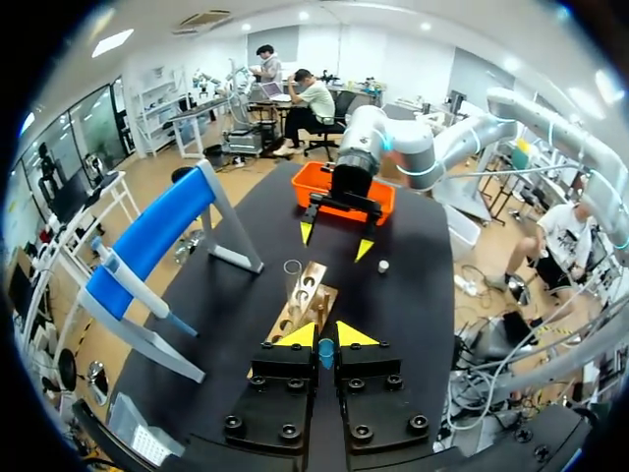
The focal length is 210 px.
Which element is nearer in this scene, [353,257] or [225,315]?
[225,315]

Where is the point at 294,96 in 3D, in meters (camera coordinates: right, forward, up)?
(-0.338, 1.861, 1.656)

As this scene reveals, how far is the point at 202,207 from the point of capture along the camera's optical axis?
0.302m

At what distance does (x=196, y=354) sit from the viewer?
12.88 inches

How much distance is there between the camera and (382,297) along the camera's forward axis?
1.477ft

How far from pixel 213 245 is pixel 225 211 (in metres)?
0.177

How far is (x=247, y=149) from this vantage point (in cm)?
237.0

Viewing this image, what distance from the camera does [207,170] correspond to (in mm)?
293

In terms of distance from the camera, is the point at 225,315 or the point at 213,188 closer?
the point at 213,188

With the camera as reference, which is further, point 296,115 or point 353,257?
point 296,115

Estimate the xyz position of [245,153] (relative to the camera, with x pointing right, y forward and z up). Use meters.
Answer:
(-1.070, 2.464, 1.243)

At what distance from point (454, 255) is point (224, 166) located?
8.948 feet

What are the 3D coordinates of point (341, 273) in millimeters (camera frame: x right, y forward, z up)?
(39, 486, -65)

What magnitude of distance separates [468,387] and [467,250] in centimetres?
101.6

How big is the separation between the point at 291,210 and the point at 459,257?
1490 mm

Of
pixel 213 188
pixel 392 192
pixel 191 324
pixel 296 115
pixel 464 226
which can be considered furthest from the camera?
pixel 296 115

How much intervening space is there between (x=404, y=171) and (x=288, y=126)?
224.0 cm

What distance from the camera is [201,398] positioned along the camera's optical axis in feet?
0.878

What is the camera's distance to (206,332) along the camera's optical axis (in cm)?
36.2

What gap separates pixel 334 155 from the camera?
2527mm

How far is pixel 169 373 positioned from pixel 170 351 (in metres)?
0.051

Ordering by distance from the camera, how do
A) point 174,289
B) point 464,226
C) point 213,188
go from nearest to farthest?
1. point 213,188
2. point 174,289
3. point 464,226

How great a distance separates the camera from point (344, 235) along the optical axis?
1.863 ft
